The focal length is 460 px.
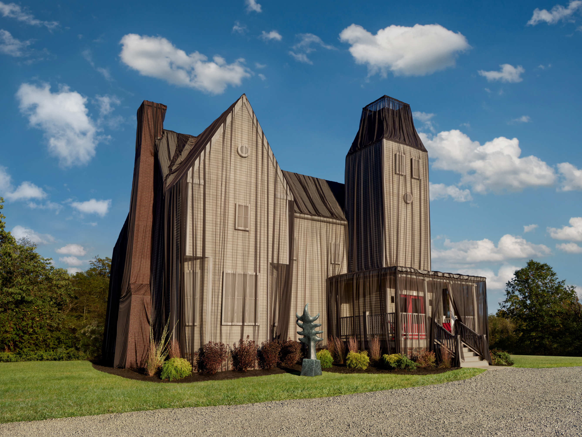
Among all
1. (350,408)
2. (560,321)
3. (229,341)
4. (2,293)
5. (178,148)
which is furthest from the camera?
(560,321)

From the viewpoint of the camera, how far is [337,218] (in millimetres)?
22029

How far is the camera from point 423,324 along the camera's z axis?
1786cm

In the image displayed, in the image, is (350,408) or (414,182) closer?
(350,408)

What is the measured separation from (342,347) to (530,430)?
11583 millimetres

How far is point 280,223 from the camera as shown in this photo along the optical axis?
18626 millimetres

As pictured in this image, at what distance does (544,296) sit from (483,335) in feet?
64.0

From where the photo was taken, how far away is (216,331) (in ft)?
53.5

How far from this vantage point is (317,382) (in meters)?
12.5

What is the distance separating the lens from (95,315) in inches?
1684

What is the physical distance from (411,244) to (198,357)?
11.3 metres

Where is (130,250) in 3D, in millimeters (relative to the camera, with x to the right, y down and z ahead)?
(-6605, 1317, 19079)

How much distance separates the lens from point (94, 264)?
1952 inches

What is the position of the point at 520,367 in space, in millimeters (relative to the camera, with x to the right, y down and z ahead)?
(8089, 5230, 15943)

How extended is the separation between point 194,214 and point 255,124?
482cm

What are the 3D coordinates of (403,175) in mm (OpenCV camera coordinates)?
(5460, -2092, 22072)

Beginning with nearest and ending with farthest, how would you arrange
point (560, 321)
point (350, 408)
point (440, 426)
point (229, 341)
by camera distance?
point (440, 426)
point (350, 408)
point (229, 341)
point (560, 321)

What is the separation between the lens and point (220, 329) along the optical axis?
16.4 m

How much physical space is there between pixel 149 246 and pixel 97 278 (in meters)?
31.4

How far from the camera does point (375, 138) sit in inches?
886

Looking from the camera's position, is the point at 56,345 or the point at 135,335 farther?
the point at 56,345

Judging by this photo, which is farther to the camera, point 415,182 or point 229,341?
point 415,182

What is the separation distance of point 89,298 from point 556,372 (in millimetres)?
41320
